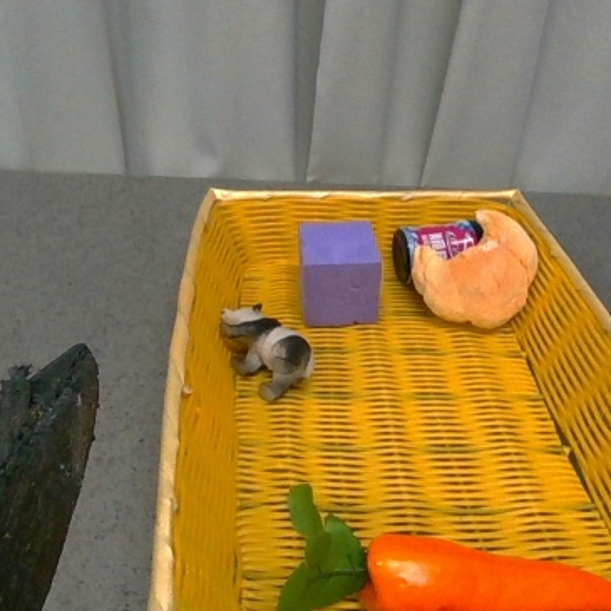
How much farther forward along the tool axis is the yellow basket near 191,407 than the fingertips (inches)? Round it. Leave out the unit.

8

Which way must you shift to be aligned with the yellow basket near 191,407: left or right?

left

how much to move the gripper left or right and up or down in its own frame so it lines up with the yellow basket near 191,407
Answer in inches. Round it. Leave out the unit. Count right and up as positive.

(-3, -8)

